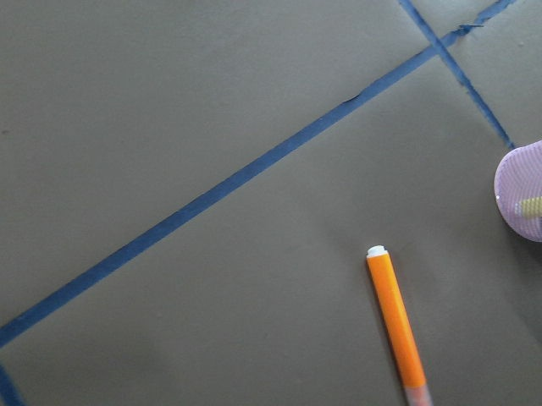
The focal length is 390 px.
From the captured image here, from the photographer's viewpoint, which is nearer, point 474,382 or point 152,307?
point 152,307

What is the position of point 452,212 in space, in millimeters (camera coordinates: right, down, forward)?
(144, 7, 313)

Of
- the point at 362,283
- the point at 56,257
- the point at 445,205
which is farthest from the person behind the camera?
the point at 445,205

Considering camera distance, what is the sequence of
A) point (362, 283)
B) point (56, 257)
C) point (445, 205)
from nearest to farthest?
point (56, 257) → point (362, 283) → point (445, 205)

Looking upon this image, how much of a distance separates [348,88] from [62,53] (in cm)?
21.0

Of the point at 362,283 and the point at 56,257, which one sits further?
the point at 362,283

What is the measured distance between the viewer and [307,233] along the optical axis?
28.3cm

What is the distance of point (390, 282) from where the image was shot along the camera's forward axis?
0.915 feet

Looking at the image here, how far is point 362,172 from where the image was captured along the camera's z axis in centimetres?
30.2

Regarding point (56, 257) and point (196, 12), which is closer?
point (56, 257)

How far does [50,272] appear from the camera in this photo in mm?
244

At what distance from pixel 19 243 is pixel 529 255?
14.80 inches

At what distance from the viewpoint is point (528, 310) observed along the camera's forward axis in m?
0.311

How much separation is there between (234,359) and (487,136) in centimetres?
27.3

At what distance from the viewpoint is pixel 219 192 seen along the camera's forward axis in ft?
0.904

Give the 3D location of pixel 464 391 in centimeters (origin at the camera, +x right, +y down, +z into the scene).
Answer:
(14.2, 13.7, 28.7)

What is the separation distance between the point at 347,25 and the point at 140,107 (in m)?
0.181

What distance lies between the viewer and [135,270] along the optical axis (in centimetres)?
25.5

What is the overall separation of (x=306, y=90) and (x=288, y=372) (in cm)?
20.6

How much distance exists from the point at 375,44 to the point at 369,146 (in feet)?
0.297

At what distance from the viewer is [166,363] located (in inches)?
9.78

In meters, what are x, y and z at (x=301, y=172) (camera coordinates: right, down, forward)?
(0.023, -0.024, 0.291)

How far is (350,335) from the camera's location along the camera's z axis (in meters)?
0.277
